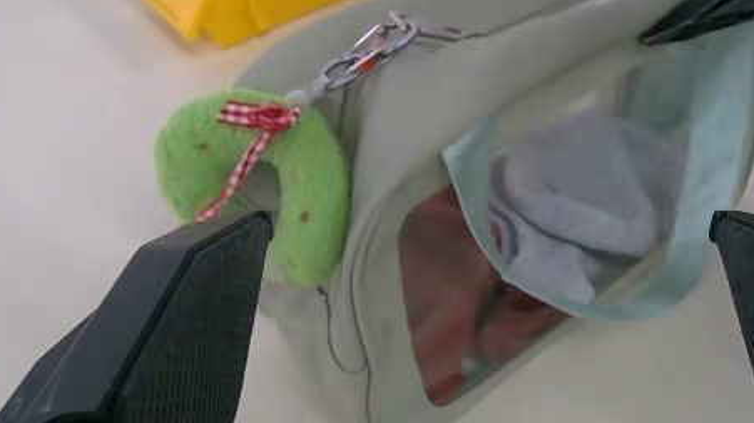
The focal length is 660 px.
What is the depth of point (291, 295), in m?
0.230
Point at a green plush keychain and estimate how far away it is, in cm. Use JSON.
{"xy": [228, 126], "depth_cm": 18.9}
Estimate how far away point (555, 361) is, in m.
0.286
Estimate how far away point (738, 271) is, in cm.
9.6
